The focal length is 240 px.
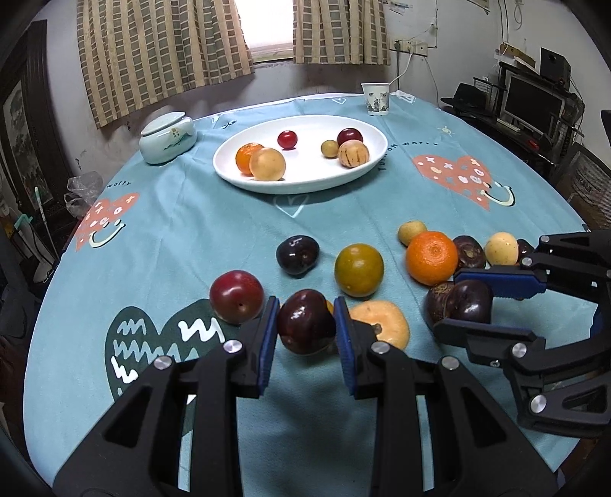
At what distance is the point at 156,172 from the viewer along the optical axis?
37.3 cm

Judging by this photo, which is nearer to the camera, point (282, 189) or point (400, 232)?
point (400, 232)

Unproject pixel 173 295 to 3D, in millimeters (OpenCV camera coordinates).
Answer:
(-118, 48, 183)

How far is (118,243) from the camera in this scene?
0.779 feet

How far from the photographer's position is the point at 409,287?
0.579ft

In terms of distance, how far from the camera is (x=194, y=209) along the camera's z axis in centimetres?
27.1

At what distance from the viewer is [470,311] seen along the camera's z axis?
96 mm

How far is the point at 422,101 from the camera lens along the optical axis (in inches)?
22.44

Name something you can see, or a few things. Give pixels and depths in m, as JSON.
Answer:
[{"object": "table", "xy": [160, 245], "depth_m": 0.230}, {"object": "white plate", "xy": [367, 168], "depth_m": 0.256}, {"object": "dark red plum", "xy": [306, 321], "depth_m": 0.104}]

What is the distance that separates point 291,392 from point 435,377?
0.097 metres

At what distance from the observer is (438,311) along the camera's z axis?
137 mm

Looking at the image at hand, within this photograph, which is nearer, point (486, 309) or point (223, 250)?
point (486, 309)

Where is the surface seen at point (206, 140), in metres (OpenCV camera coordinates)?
(-0.220, -0.227, 0.453)

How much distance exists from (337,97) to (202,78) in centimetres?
58.7

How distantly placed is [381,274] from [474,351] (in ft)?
0.304

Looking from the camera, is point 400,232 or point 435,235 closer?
point 435,235

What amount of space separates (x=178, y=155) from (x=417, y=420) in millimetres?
527

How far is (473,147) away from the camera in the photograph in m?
0.344
